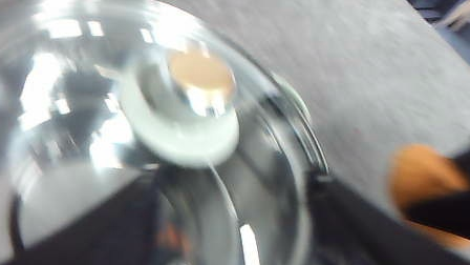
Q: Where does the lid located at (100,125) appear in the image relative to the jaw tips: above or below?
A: above
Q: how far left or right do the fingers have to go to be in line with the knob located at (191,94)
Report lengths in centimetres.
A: 2.2 centimetres to the left
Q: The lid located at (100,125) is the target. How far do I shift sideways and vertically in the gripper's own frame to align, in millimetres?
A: 104 millimetres to the left, 87 millimetres down
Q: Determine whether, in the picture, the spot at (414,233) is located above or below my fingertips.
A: below
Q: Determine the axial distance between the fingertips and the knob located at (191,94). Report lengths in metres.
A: 0.107 metres
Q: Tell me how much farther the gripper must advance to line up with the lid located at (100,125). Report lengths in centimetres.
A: 21.8 centimetres
